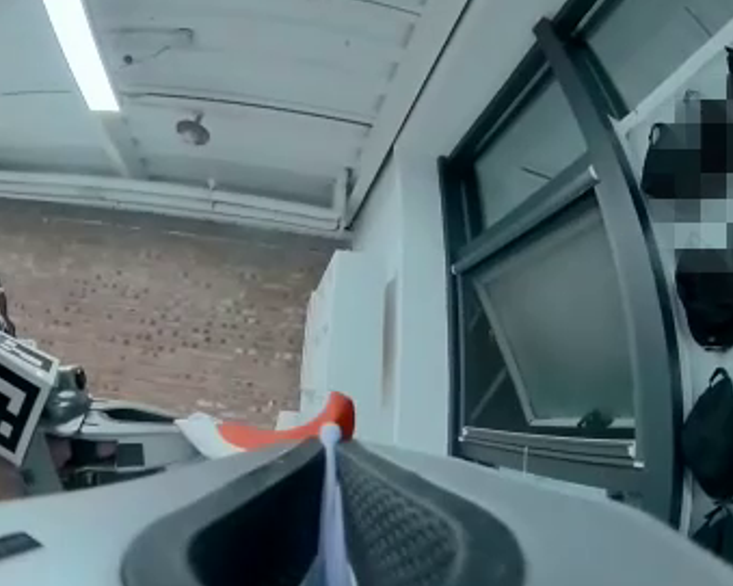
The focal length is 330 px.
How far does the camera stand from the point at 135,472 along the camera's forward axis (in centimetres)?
20.4

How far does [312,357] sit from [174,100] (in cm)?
187.6

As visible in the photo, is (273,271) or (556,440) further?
(273,271)

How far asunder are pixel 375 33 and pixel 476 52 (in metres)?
0.531

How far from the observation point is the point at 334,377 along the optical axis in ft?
4.449

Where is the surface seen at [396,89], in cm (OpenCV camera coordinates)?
(18.2, -111.1, 162.4)

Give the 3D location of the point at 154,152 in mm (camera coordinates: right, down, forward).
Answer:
(-1629, -1091, 2113)

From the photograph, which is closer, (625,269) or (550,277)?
(625,269)

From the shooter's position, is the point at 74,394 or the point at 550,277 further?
the point at 550,277

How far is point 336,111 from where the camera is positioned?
187.0cm

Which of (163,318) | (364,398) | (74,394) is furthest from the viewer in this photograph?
(163,318)

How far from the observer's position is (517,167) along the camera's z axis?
56.67 inches

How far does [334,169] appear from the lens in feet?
7.980

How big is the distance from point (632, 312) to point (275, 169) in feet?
7.944

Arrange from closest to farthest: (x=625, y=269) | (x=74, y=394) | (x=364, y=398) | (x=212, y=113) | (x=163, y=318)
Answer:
1. (x=74, y=394)
2. (x=625, y=269)
3. (x=364, y=398)
4. (x=212, y=113)
5. (x=163, y=318)

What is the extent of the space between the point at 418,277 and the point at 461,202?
540 mm

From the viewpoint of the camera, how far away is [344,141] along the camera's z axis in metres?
2.129

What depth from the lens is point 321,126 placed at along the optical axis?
1.994 metres

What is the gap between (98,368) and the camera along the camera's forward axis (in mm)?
1927

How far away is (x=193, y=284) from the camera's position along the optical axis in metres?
2.306

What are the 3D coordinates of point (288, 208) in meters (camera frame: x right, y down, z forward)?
(-0.553, -0.606, 2.258)

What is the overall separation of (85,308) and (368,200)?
2.343 metres

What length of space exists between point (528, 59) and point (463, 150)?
0.625m
